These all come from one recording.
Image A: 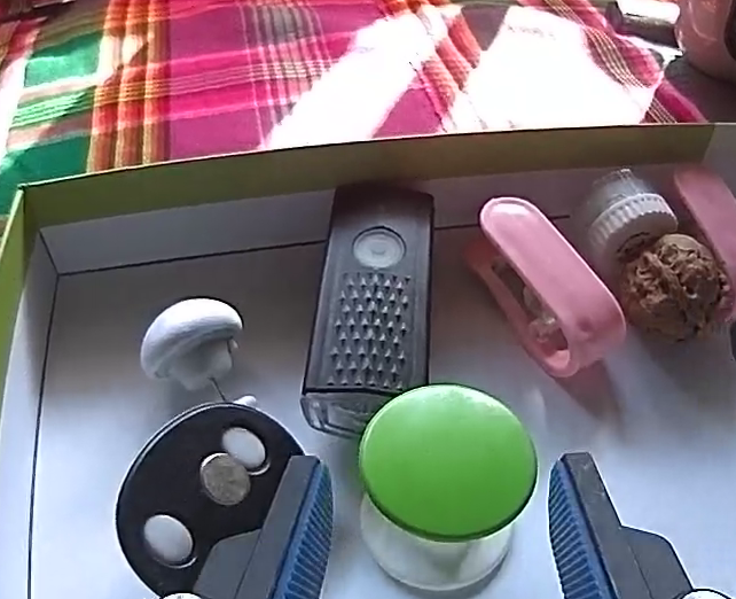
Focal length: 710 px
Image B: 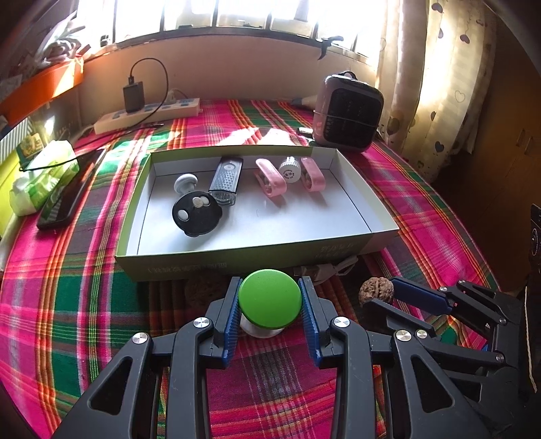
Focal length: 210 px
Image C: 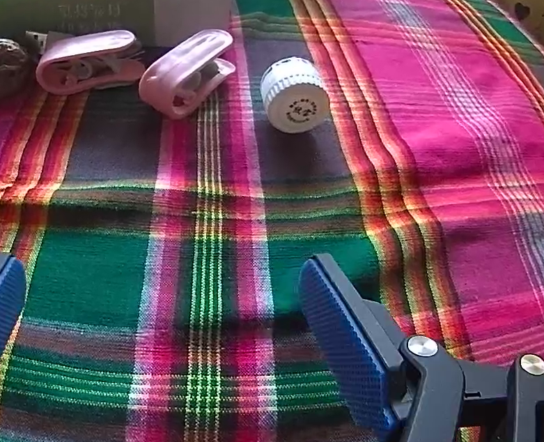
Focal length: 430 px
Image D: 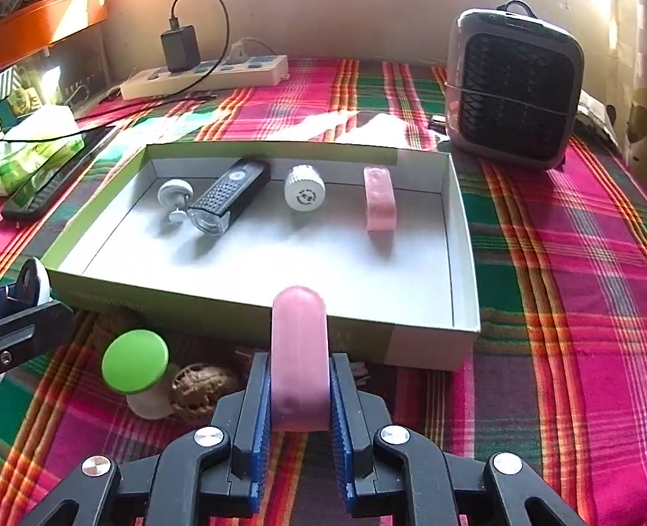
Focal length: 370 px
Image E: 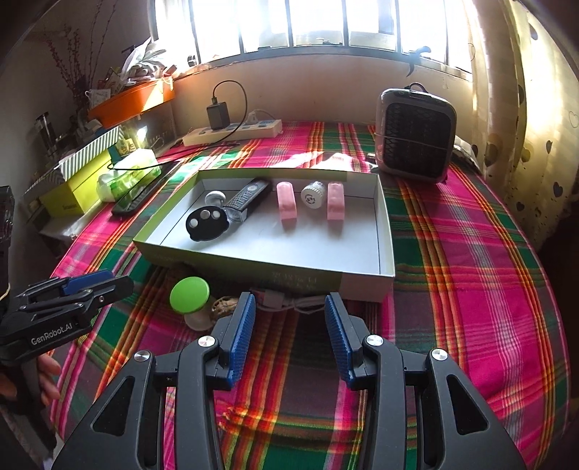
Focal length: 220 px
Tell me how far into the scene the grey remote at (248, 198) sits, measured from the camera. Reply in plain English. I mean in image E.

It's roughly 23.8cm from the lens.

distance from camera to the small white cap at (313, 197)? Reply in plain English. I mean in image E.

Approximately 23.7cm.

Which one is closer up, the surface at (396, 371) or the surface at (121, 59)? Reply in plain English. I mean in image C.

Going with the surface at (396, 371).

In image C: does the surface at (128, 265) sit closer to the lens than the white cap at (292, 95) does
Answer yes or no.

Yes.

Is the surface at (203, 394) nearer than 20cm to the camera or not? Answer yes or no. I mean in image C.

Yes.

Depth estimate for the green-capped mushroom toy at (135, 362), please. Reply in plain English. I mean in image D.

That's 14.1cm.

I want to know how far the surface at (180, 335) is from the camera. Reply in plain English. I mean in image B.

Approximately 6.8cm.

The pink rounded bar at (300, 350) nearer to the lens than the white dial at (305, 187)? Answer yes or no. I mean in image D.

Yes.

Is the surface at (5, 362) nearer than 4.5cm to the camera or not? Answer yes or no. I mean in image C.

No.

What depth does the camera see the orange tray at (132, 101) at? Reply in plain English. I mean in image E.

I'd say 36.6cm.

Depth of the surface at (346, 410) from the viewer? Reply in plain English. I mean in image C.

About 11.4cm from the camera.

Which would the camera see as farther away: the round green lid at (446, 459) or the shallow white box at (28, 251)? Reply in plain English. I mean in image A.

The shallow white box is more distant.

